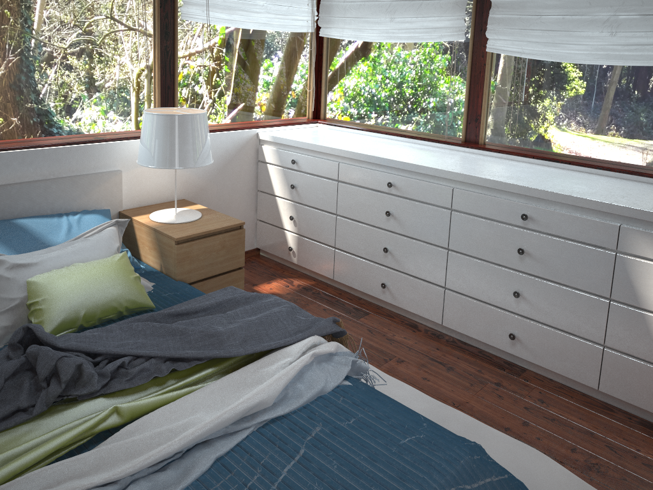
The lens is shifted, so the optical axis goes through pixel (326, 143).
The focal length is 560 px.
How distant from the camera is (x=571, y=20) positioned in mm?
2929

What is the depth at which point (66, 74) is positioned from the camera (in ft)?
9.80

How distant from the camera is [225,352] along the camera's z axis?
74.6 inches

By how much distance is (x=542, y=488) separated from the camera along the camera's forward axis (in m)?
1.89

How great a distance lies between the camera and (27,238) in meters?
2.59

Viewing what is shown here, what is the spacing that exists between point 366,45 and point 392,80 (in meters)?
0.35

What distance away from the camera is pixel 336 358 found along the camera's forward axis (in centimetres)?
202

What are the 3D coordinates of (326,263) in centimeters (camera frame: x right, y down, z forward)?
(0, 74, 348)

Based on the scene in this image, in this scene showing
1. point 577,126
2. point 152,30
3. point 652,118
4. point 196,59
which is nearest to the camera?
point 652,118

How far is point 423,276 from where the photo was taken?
2.97 m

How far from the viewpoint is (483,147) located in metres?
3.35

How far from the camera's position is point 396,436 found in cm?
169

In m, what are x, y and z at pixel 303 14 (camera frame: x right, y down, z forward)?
(-0.17, -0.96, 4.13)

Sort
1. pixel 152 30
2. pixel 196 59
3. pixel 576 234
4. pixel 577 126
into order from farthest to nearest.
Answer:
pixel 196 59
pixel 152 30
pixel 577 126
pixel 576 234

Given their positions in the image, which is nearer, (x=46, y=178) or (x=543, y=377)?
(x=543, y=377)

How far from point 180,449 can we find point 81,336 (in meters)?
0.59

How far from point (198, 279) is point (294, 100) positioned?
1.77 m

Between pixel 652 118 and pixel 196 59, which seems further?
pixel 196 59

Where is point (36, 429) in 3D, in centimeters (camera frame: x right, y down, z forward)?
(-81, 80, 156)

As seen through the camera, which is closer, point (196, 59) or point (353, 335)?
point (353, 335)

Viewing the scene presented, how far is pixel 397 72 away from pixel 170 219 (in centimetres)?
182

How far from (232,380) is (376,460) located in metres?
0.53

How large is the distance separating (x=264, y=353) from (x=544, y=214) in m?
1.36
